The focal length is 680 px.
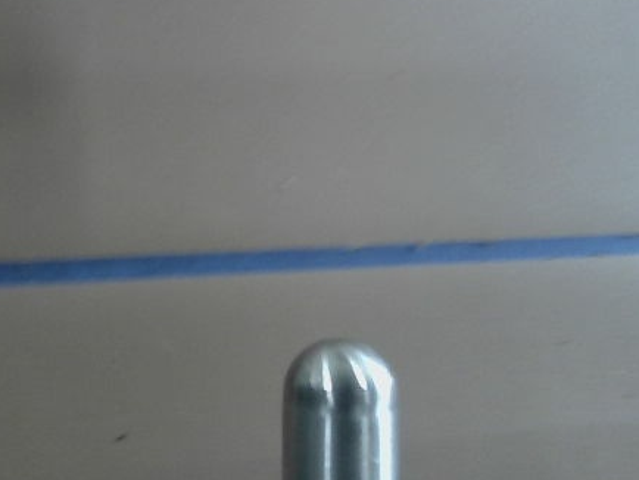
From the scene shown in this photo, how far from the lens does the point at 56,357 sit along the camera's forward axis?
320 millimetres

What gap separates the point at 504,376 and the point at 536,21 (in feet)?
0.66

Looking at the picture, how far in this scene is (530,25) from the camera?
1.300 feet

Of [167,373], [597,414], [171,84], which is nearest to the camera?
[167,373]

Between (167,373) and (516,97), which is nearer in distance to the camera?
(167,373)

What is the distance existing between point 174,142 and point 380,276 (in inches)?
5.06

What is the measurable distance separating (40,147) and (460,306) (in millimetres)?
232

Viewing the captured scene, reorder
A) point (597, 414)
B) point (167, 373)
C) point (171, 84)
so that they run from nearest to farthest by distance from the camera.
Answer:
1. point (167, 373)
2. point (171, 84)
3. point (597, 414)

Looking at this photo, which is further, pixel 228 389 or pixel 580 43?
pixel 580 43

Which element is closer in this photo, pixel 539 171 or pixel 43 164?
pixel 43 164

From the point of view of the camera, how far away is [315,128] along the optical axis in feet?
1.21

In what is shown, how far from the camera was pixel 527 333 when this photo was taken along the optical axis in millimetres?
378

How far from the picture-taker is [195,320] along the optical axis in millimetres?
338

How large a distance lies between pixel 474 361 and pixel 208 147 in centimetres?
18.0

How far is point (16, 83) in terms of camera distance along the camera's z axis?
13.24 inches

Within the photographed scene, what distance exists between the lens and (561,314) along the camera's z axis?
1.260 feet

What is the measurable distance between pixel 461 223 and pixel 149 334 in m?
0.18

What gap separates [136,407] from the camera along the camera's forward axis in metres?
0.33

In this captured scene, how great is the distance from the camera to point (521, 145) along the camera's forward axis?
0.39 metres

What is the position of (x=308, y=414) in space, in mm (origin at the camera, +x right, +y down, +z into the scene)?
(-3, 39, 156)

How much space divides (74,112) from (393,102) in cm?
17.0

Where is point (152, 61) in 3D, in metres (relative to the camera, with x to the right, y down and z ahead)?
(-0.088, -0.094, 0.354)

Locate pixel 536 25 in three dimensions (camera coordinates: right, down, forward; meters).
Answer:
(0.125, -0.124, 0.397)
